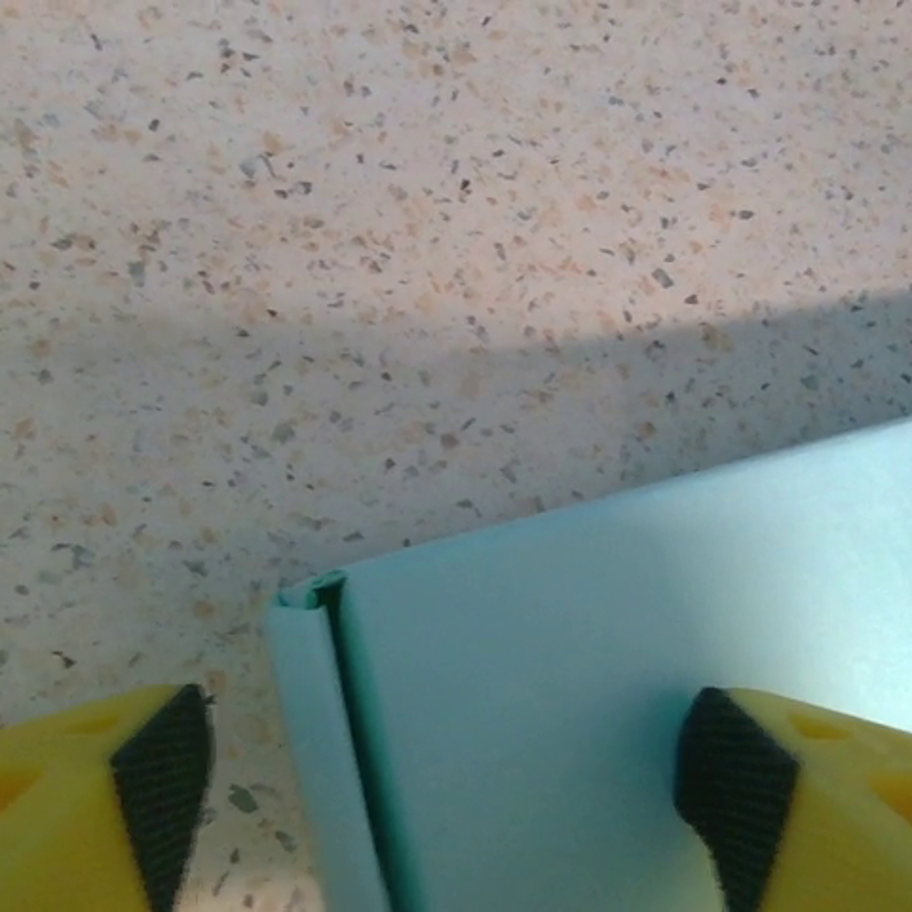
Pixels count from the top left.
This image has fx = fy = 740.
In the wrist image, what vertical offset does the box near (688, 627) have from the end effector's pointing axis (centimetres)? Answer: 1.0 cm up
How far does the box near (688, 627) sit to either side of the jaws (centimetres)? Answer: 3.0 cm right
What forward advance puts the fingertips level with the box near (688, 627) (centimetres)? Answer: about 0.7 cm
